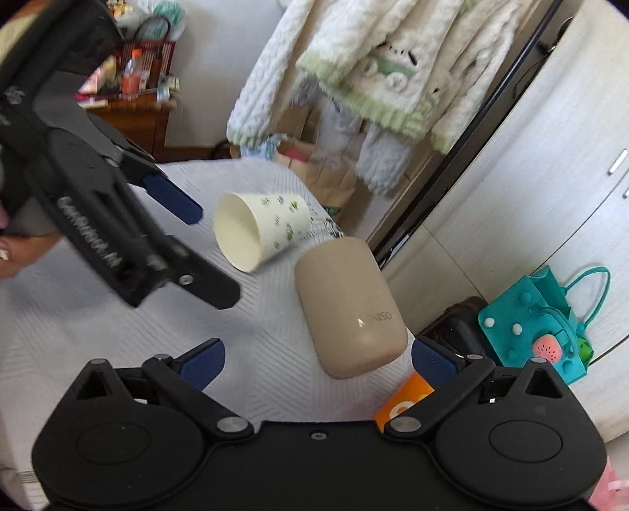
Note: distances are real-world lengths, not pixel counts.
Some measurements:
Prompt: Between point (204, 122) and point (102, 263), what's the distance? Answer in a sentence.
Response: I get 1.456 m.

Prompt: What margin of depth does point (348, 155) have over point (517, 312)? Answer in a sentence.
Response: Point (348, 155) is 0.703 m farther back.

Prompt: Next: point (204, 122) or point (558, 188), which is closer to the camera? Answer in a sentence.
Response: The closer one is point (558, 188).

Prompt: For my depth test, please say which of point (199, 261) and point (102, 263) is the farther object. Answer in a sentence.
Response: That's point (199, 261).

Prompt: What is the distance between the camera and point (270, 126)? Answer in a sentence.
Response: It's 0.841 m away.

Prompt: Determine the distance from point (199, 261) to point (270, 126). Tell me briefly.
Response: roughly 0.856 m

